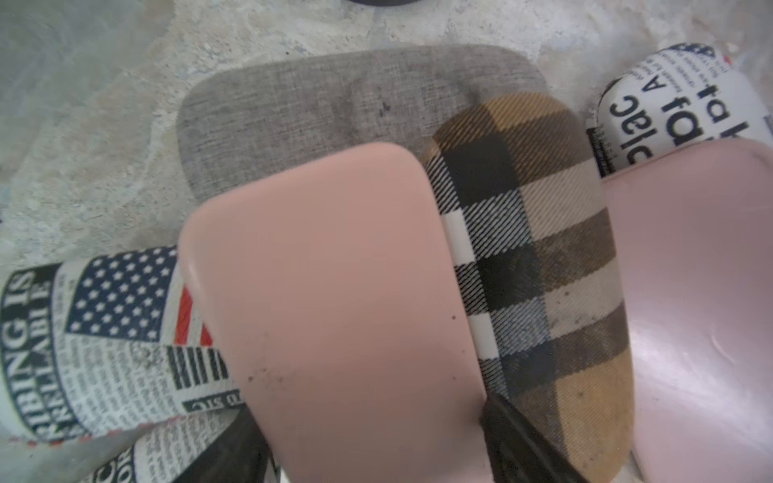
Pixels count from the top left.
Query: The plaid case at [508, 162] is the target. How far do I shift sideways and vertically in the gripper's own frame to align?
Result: 39 millimetres to the right, 75 millimetres up
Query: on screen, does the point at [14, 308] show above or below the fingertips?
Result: Above
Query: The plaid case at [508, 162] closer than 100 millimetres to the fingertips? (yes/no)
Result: Yes
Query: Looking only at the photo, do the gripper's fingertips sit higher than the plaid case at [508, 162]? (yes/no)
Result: No
